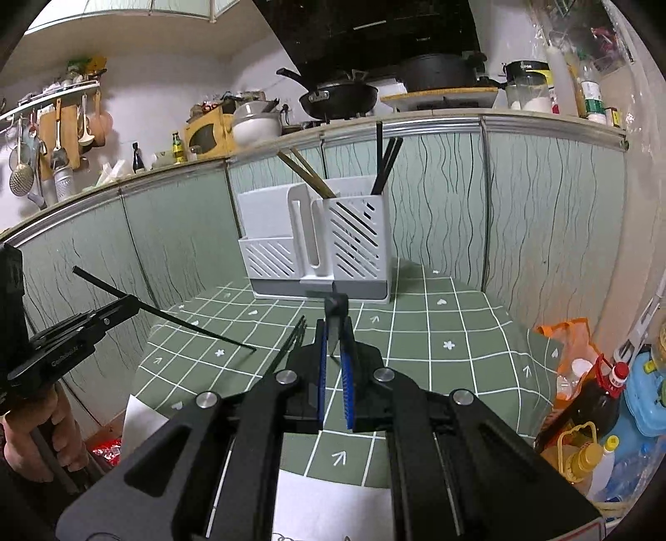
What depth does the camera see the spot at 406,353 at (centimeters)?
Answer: 27.4 centimeters
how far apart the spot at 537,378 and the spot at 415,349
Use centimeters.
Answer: 16.3 centimeters
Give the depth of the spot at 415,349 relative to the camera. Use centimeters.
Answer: 27.6 centimeters
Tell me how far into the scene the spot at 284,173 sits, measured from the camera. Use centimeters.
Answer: 79.2 centimeters
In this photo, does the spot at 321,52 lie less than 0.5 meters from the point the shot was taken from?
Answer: nope
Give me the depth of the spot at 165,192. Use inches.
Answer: 28.0 inches
